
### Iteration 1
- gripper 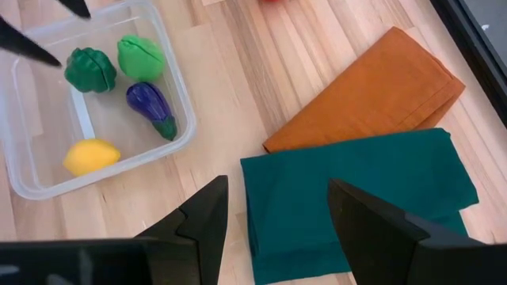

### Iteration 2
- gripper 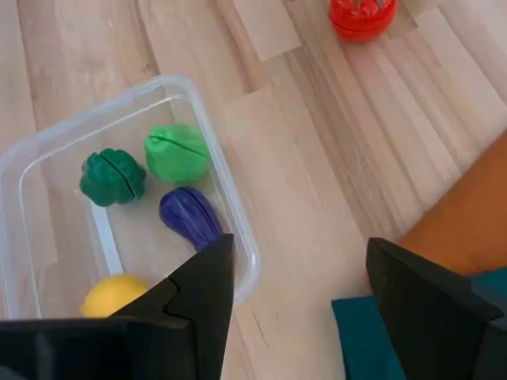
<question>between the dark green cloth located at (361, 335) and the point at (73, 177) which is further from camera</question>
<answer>The point at (73, 177).</answer>
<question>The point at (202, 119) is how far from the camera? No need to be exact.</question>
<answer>9 inches.</answer>
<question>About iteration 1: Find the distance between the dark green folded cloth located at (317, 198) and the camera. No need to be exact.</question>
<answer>11 inches.</answer>
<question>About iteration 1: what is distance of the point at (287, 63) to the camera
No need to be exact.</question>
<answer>13 inches.</answer>
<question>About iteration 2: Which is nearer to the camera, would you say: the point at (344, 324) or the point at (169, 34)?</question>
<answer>The point at (344, 324).</answer>
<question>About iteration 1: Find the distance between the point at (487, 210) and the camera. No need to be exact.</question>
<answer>11 inches.</answer>
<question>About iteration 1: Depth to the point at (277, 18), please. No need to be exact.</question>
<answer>13 inches.</answer>
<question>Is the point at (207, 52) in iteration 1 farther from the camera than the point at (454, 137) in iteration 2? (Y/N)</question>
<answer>Y.</answer>
